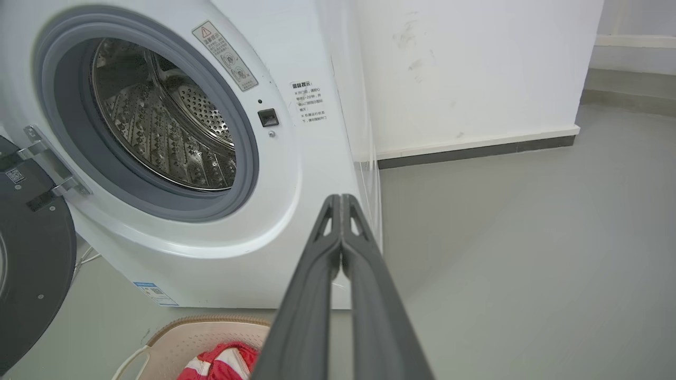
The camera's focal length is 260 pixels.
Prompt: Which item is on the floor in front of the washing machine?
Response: A laundry basket

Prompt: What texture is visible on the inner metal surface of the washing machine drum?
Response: The metal surface is perforated with many small holes.

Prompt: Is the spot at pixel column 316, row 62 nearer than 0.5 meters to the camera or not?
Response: Yes

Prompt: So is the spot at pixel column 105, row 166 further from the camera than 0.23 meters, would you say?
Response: Yes

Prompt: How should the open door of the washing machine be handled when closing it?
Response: Swing it gently on its hinge

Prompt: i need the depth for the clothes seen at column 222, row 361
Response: About 0.471 meters

